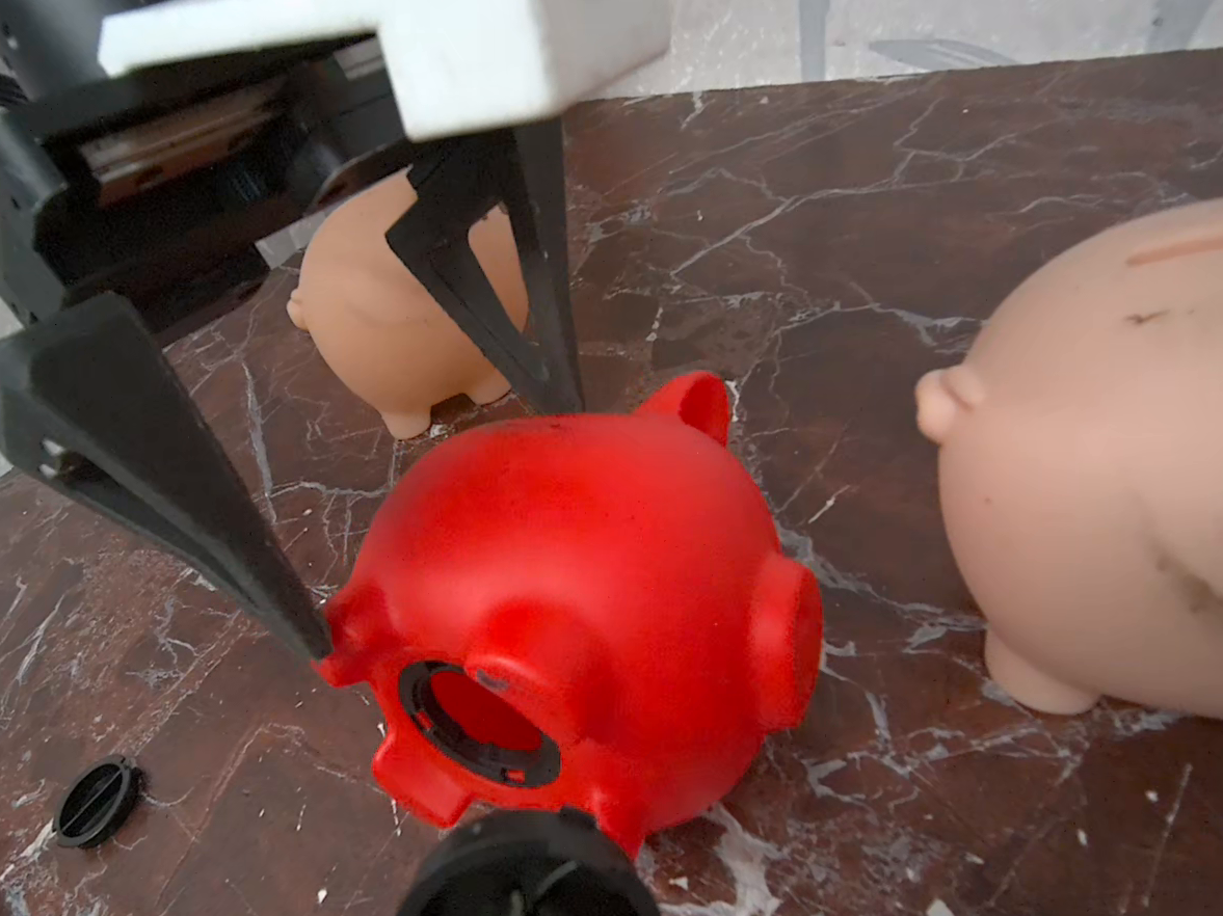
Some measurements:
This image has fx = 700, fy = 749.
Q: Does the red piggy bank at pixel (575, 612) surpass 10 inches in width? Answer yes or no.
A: No
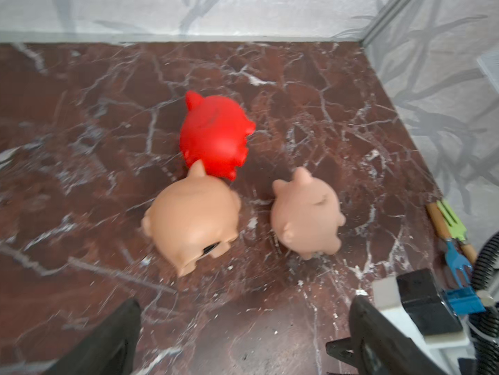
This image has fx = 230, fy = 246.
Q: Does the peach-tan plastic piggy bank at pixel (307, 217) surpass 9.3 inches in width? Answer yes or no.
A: No
